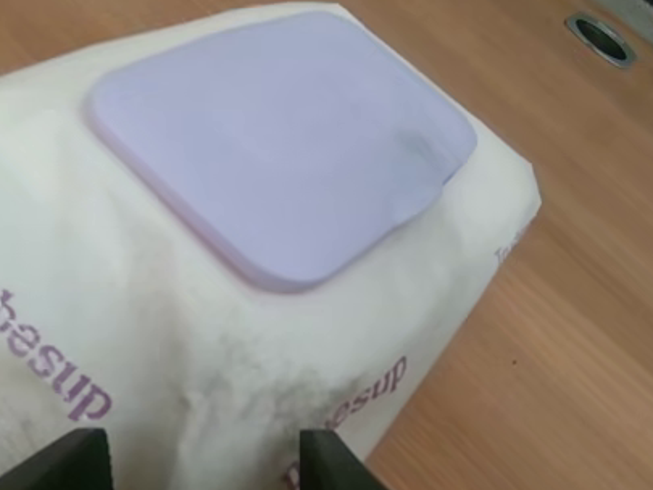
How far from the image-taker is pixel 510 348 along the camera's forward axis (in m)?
0.27

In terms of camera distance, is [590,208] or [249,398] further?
[590,208]

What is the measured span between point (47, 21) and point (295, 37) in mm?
135

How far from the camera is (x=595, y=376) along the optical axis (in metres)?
0.28

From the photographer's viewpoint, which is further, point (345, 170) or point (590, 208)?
point (590, 208)

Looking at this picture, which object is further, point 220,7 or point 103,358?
point 220,7

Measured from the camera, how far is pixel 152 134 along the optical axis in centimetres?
13.1

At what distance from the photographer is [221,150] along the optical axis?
13.8 cm

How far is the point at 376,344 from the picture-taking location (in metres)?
0.14

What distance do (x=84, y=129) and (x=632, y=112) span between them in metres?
0.49

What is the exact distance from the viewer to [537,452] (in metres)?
0.24

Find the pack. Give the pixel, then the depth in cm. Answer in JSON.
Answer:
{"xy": [68, 274], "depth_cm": 10.6}

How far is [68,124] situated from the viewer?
11.7 cm

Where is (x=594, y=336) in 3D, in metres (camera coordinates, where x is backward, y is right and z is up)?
(-0.304, 0.126, -0.043)

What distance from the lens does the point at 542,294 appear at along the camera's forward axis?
30.6 centimetres

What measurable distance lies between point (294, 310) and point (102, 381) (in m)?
0.04

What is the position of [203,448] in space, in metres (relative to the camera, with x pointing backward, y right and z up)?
(-0.108, -0.022, -0.036)

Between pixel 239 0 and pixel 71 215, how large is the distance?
26.4cm

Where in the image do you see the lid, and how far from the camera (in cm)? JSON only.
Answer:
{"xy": [284, 139], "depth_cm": 15.1}
